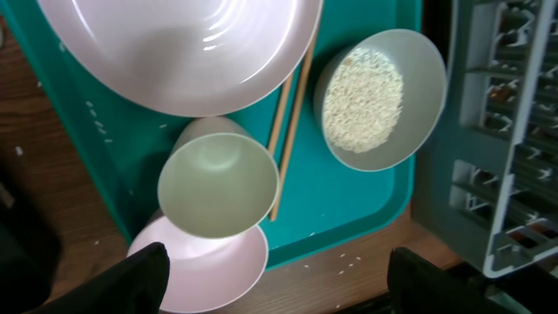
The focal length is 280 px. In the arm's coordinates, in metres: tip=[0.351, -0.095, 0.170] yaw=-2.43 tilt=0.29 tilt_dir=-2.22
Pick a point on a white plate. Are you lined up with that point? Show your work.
White plate: at (194, 57)
Going straight down, the gripper lands at: (225, 122)
Gap right in the picture ~ -0.020 m
Gap up in the picture ~ 0.055 m
Picture right, in the arm's axes = (cos(yaw), sin(yaw)) = (cos(-2.43), sin(-2.43)) = (-0.757, -0.653)
Picture up, in the arm's axes = (-sin(yaw), cos(yaw)) = (0.653, -0.757)
Move = gap right * picture right + gap up * picture up = -0.020 * (-0.757, -0.653) + 0.055 * (0.653, -0.757) = (0.051, -0.029) m
Goal = tip + move = (0.351, -0.095) + (0.051, -0.029) = (0.402, -0.124) m
Length of the move = sqrt(0.051**2 + (-0.029)**2) = 0.059 m
Lined up (within 0.02 m)? 0.059 >= 0.02, so no
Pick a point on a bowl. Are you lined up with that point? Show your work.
Bowl: at (411, 51)
Going straight down, the gripper lands at: (225, 122)
Gap right in the picture ~ 0.160 m
Gap up in the picture ~ 0.059 m
Picture right, in the arm's axes = (cos(yaw), sin(yaw)) = (cos(-2.43), sin(-2.43)) = (-0.757, -0.653)
Picture up, in the arm's axes = (-sin(yaw), cos(yaw)) = (0.653, -0.757)
Move = gap right * picture right + gap up * picture up = 0.160 * (-0.757, -0.653) + 0.059 * (0.653, -0.757) = (-0.083, -0.149) m
Goal = tip + move = (0.351, -0.095) + (-0.083, -0.149) = (0.268, -0.244) m
Length of the move = sqrt((-0.083)**2 + (-0.149)**2) = 0.171 m
Lined up (within 0.02 m)? 0.171 >= 0.02, so no
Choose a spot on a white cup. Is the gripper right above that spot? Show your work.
White cup: at (218, 187)
Going straight down, the gripper lands at: (225, 122)
Gap right in the picture ~ -0.012 m
Gap up in the picture ~ -0.043 m
Picture right, in the arm's axes = (cos(yaw), sin(yaw)) = (cos(-2.43), sin(-2.43)) = (-0.757, -0.653)
Picture up, in the arm's axes = (-sin(yaw), cos(yaw)) = (0.653, -0.757)
Move = gap right * picture right + gap up * picture up = -0.012 * (-0.757, -0.653) + (-0.043) * (0.653, -0.757) = (-0.019, 0.040) m
Goal = tip + move = (0.351, -0.095) + (-0.019, 0.040) = (0.332, -0.055) m
Length of the move = sqrt((-0.019)**2 + 0.040**2) = 0.044 m
Lined up (within 0.02 m)? 0.044 >= 0.02, so no
